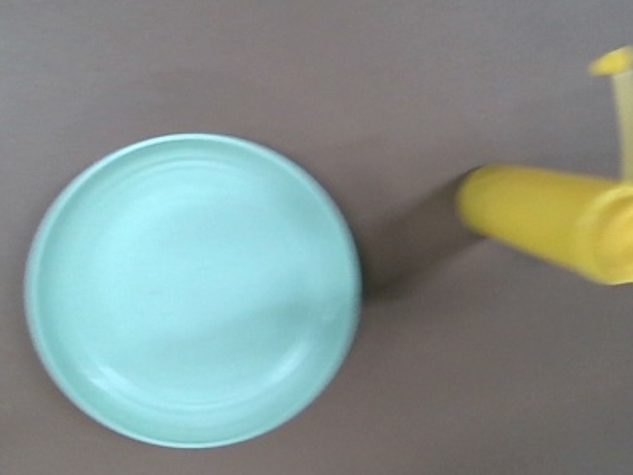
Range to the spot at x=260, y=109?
384 millimetres
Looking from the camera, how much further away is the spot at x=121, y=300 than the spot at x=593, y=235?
93 millimetres
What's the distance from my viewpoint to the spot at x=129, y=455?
406 millimetres
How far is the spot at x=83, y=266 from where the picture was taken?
370 millimetres
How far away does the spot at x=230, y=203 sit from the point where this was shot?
386 millimetres
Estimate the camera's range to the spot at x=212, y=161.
372 millimetres
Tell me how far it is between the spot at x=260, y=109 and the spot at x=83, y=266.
146 millimetres
